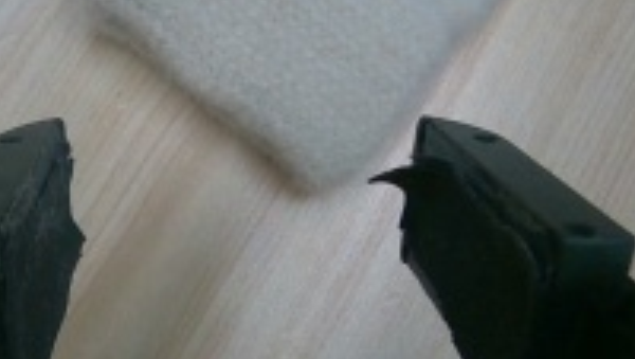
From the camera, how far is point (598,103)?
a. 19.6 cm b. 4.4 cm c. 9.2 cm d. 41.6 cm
a. 19.6 cm
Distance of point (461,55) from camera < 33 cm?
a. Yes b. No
a. Yes
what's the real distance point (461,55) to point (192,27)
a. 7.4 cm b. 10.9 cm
a. 7.4 cm
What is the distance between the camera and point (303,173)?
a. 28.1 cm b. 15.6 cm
b. 15.6 cm
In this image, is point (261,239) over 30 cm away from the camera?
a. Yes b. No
b. No
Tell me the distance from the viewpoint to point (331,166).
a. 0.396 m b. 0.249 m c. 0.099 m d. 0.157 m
d. 0.157 m
